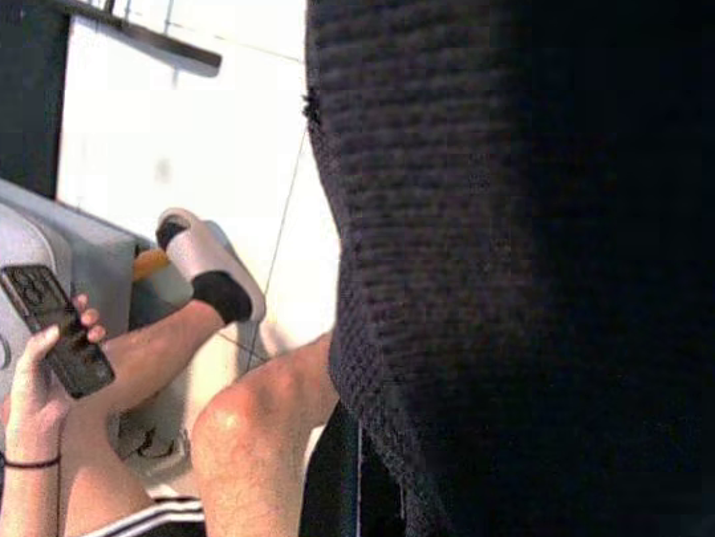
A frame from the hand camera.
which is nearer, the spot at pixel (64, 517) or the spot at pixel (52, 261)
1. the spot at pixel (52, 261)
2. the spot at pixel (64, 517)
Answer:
2
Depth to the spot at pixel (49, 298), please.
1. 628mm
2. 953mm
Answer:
1
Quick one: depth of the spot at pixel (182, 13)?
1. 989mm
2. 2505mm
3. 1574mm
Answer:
1
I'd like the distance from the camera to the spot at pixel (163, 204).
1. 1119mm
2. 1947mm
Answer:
1
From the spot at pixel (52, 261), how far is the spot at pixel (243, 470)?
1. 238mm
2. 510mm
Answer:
2
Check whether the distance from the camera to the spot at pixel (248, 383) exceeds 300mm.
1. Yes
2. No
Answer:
1
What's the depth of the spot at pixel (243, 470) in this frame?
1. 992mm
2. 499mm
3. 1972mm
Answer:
2
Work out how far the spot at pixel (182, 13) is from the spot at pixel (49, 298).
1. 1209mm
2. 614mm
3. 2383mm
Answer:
2
